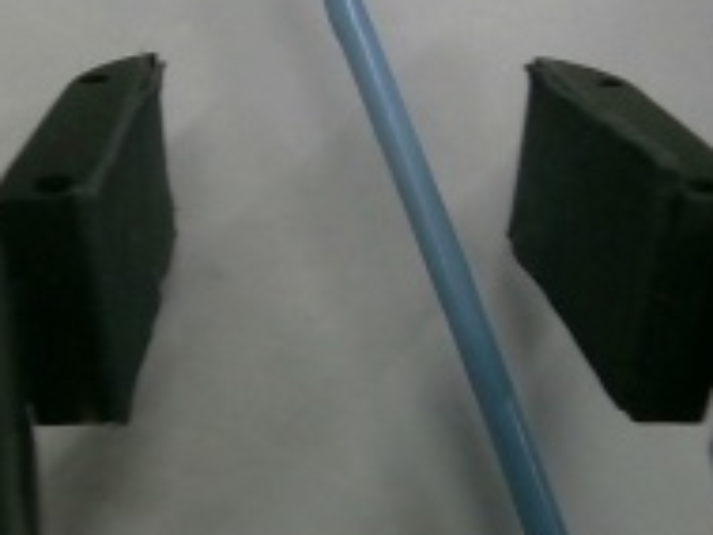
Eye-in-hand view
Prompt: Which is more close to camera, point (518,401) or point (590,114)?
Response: Point (590,114)

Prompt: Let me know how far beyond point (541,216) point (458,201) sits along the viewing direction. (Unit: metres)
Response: About 0.022 m

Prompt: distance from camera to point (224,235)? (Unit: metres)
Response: About 0.110 m

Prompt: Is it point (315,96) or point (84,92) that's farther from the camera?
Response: Point (315,96)

